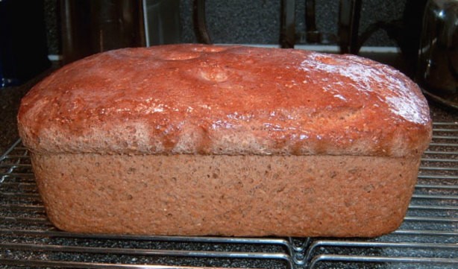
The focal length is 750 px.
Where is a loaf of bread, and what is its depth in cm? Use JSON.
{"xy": [227, 142], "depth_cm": 43.5}
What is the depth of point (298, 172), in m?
0.448
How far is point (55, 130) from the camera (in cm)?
44.1
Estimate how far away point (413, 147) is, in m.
0.439
